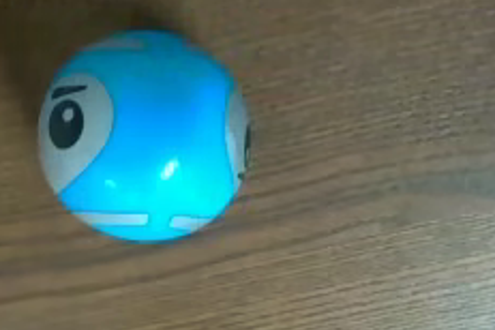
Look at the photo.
how wide is the blue ball, more than 0.1 m? Reply YES or NO.
NO.
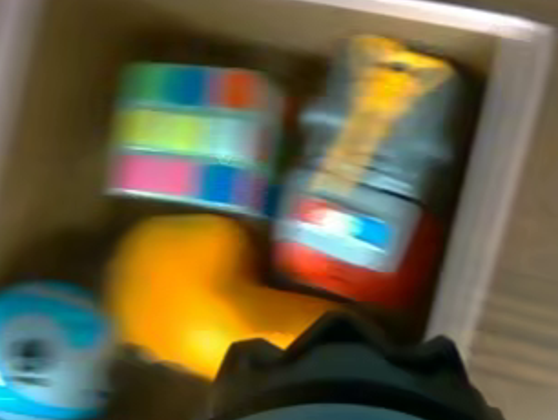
how wide is the colourful puzzle cube, more than 0.1 m? Reply YES or NO.
NO.
